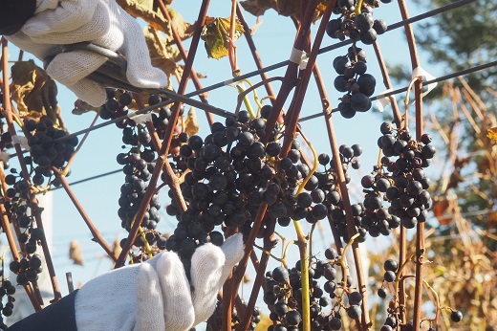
When the bunch of dark grape at x=239, y=183 and the dried leaf at x=35, y=93 are compared by camera distance, the farther is the dried leaf.
In terms of distance to the camera, between the brown vine branch at x=85, y=216 and the spot at pixel x=372, y=229 the larger belongs to the brown vine branch at x=85, y=216.
When the spot at pixel x=73, y=10 and the spot at pixel x=140, y=133 are compared by camera distance, the farther is the spot at pixel x=140, y=133.
Measured point to point, the spot at pixel x=73, y=10 and the dried leaf at x=35, y=93 are 38.9 cm apart.
In camera coordinates, the spot at pixel x=164, y=25 has a depth of 116.8 cm.
